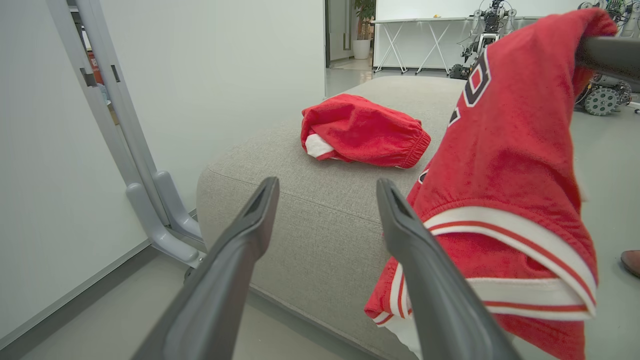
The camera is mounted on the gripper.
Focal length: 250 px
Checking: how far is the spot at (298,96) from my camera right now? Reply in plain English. Measured from the camera, the spot at (298,96) is 1112 millimetres away.
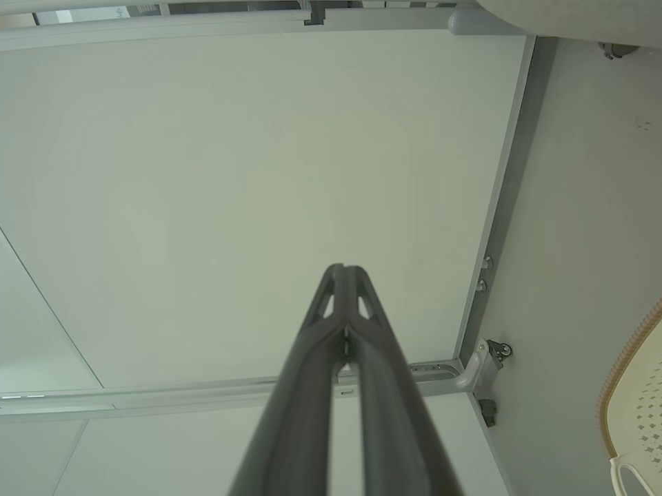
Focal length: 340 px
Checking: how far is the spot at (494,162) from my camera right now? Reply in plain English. Measured from the camera, the spot at (494,162) is 761 millimetres away.
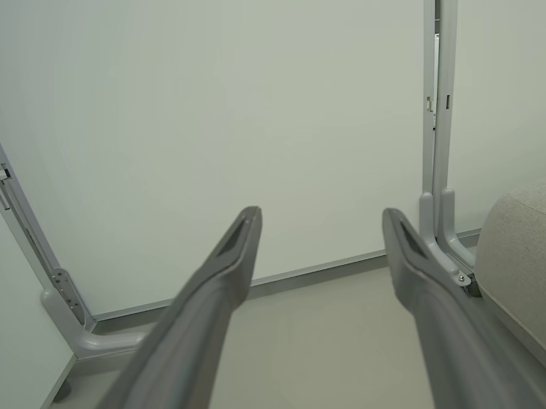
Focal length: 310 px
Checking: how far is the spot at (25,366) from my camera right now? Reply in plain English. Measured from the camera, the spot at (25,366) is 604 millimetres away.
